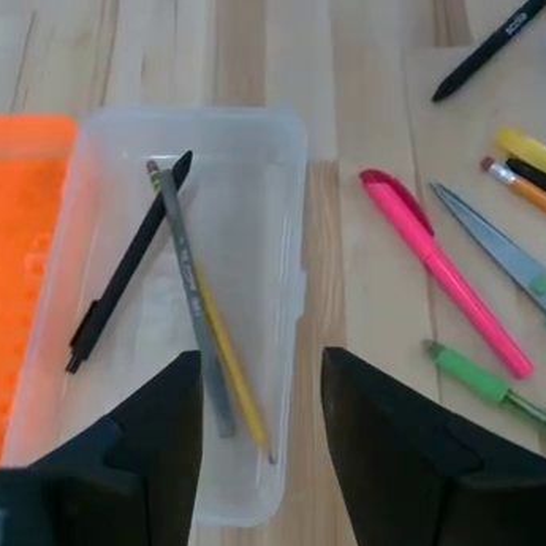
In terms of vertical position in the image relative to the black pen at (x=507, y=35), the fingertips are further down.
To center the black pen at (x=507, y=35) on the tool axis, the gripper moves 16.7 cm right and 9.4 cm up.
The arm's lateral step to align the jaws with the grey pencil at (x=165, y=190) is 4.4 cm left.
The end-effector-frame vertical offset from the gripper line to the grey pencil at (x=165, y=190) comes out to 0.5 cm up.
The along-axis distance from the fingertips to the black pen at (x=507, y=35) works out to 25.4 cm.
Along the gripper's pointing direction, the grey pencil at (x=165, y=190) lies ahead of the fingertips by 20.8 cm.
